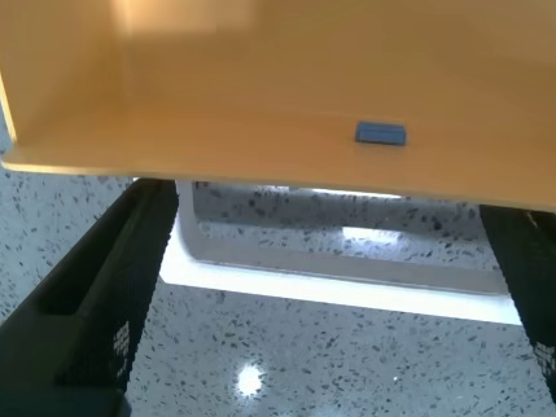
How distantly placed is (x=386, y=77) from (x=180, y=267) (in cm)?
12.0

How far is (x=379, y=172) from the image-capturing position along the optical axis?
0.332ft

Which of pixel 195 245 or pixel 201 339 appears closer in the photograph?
pixel 195 245

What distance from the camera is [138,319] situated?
9.3 centimetres

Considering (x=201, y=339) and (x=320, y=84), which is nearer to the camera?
(x=320, y=84)

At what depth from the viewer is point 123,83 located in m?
0.152

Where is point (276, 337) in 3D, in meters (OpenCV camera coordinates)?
(0.000, 0.063, 0.206)

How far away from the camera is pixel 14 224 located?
20.0 cm

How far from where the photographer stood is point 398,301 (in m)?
0.183

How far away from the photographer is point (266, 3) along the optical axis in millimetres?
138

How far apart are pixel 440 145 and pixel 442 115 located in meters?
0.025

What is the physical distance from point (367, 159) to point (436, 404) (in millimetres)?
164

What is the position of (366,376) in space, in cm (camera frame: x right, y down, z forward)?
(4.5, 8.4, 21.0)

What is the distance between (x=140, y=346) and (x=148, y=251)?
143 mm

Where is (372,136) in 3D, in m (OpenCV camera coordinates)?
(0.028, -0.021, 0.121)

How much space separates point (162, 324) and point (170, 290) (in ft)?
0.074

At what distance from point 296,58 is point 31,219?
14.2 centimetres

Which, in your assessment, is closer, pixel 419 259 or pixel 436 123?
pixel 436 123

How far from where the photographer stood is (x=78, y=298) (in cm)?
8.1

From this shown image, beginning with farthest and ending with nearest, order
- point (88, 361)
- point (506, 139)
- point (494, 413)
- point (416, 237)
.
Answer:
point (494, 413) → point (416, 237) → point (506, 139) → point (88, 361)

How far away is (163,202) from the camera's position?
0.111 meters

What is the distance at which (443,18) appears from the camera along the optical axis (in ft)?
0.435

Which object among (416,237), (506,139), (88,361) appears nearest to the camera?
(88,361)
